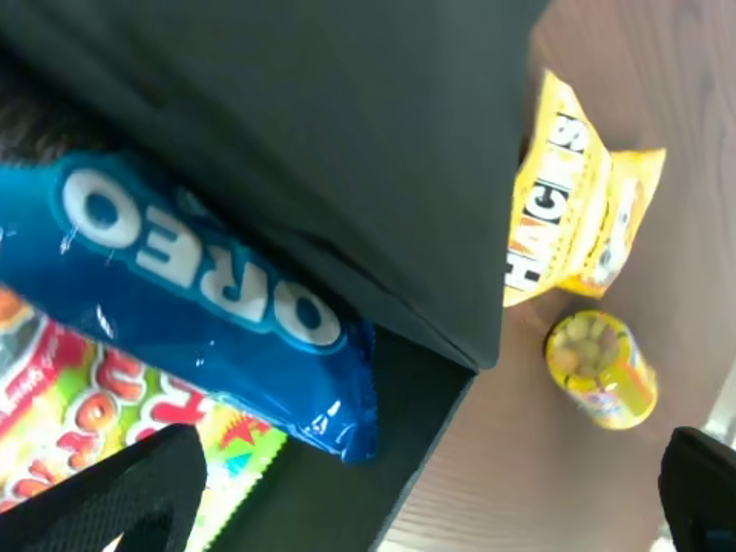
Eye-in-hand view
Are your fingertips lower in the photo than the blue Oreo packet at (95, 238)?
yes
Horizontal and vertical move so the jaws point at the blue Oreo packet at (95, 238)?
7.0 cm left and 3.3 cm up
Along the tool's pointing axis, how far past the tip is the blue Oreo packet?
2.8 cm
